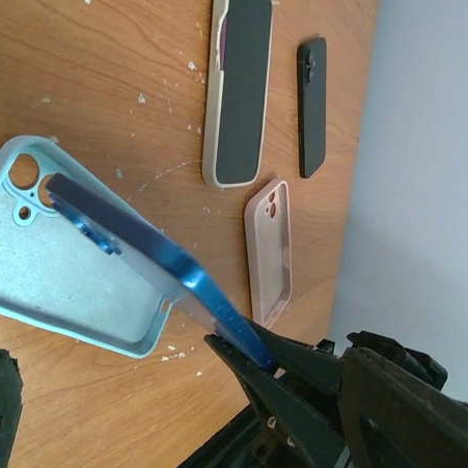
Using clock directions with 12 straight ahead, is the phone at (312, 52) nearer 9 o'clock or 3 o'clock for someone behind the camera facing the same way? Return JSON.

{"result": "3 o'clock"}

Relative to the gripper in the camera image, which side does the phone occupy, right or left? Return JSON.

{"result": "right"}

